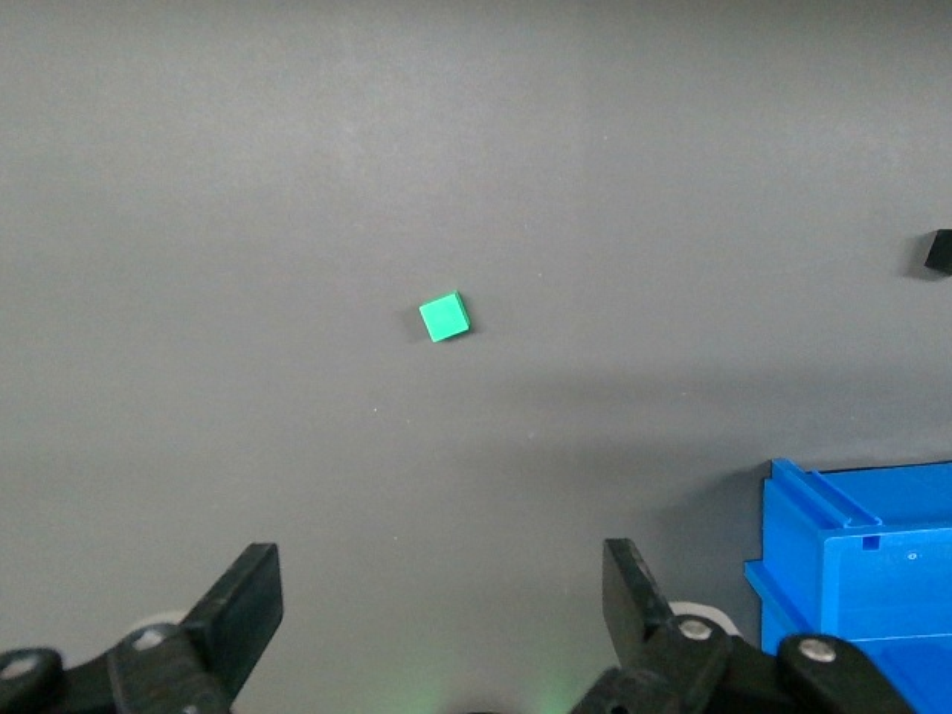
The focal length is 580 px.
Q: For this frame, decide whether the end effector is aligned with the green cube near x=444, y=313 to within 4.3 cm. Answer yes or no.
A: No.
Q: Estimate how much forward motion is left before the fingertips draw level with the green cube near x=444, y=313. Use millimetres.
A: 376
